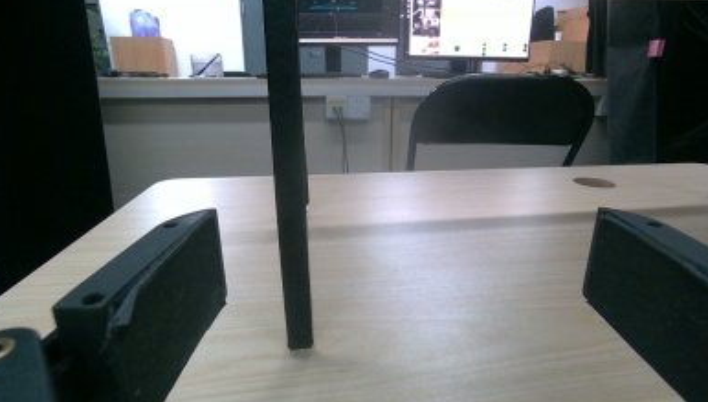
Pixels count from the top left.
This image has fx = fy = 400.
Is it the case that the spot at [569, 329] is closer to the camera than the spot at [652, 85]? (Y/N)
=> Y
What's the distance between the stand seen at [288, 206] and the spot at [433, 213]?
=> 0.240 metres
What is the distance between the camera and the stand seen at [288, 206]?
=> 0.176 metres
